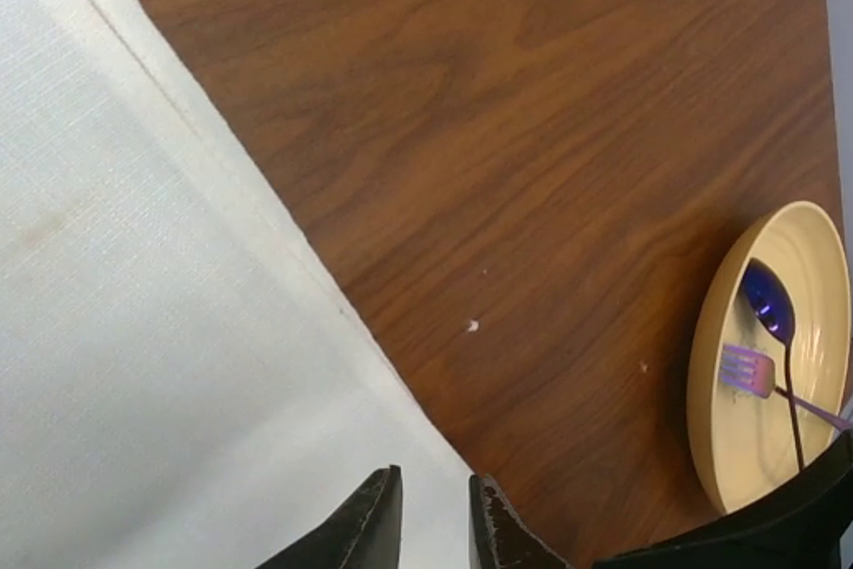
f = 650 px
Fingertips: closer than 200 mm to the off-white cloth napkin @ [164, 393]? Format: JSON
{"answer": true}
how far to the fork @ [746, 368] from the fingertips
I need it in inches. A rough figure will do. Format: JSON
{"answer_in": 10}
